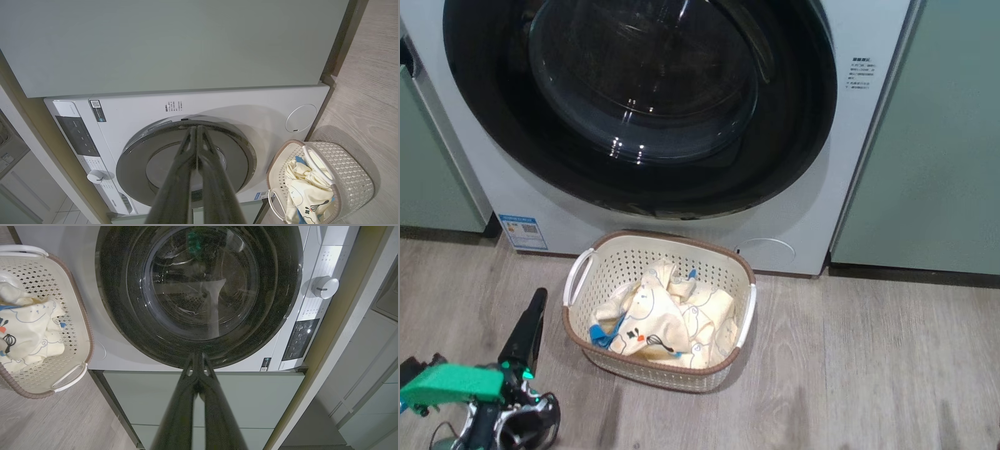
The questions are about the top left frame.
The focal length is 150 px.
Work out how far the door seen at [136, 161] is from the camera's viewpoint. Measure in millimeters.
Close to 476 millimeters.
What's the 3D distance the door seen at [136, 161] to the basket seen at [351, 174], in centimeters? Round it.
I'd say 59 centimeters.
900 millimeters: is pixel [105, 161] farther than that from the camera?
no
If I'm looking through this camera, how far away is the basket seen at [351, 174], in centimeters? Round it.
36 centimeters.
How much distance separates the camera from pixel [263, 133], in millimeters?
The depth is 509 millimeters.
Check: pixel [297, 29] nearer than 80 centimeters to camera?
yes
